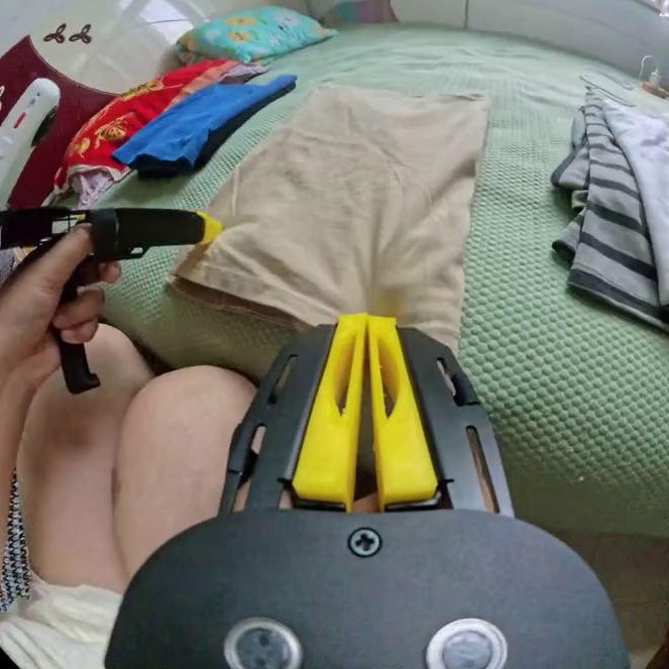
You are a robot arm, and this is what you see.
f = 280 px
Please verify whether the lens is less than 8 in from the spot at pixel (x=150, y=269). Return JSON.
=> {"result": false}
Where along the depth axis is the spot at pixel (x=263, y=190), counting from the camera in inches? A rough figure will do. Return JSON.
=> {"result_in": 9}
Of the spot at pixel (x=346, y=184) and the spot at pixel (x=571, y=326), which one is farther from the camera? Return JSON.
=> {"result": "spot at pixel (x=346, y=184)"}
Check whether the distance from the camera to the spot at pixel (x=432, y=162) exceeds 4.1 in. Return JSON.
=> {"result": true}
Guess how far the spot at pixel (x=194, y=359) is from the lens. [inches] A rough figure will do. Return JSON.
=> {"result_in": 10}
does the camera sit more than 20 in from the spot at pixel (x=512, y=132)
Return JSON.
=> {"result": false}
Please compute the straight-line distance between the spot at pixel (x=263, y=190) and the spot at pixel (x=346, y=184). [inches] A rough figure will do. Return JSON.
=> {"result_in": 3}
